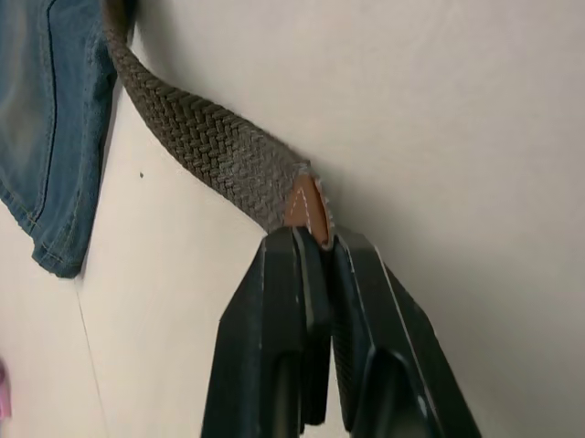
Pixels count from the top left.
Find the depth of the spot at [72, 251].
Looks like 10.0 inches.
Checking: how far is the spot at [484, 117] from my camera right now?
That's 3.5 inches.
Estimate how far from the lens the spot at [455, 57] is.
3.6 inches.
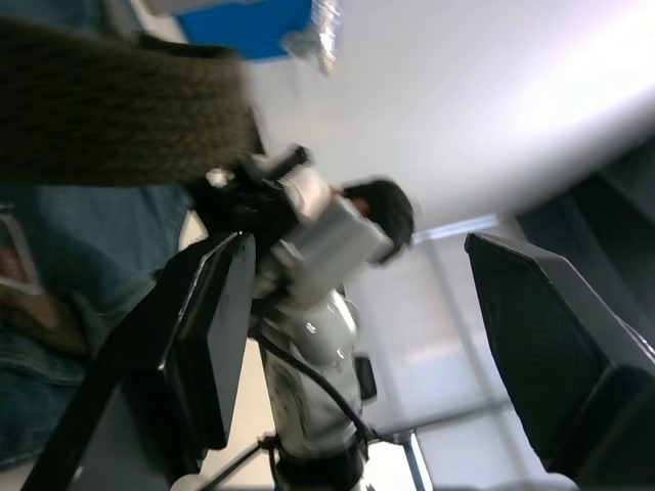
Find the depth of the spot at [568, 392].
Looks like 2.4 inches.
Checking: how far is the spot at [32, 448] from my camera right now?
That's 5.7 inches.
Estimate how far from the lens the spot at [471, 242] is.
3.8 inches.
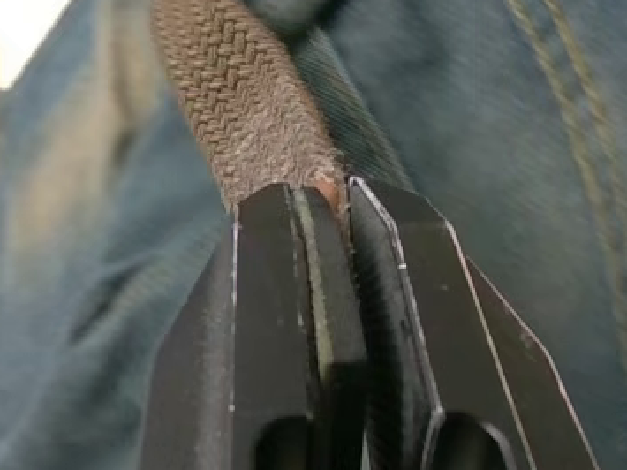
Find the depth of the spot at [458, 295].
Looks like 2.7 inches.
Checking: how far is the spot at [262, 299] from my camera right now?
That's 2.6 inches.
Estimate how far from the lens the spot at [27, 181] is.
12.9 inches.
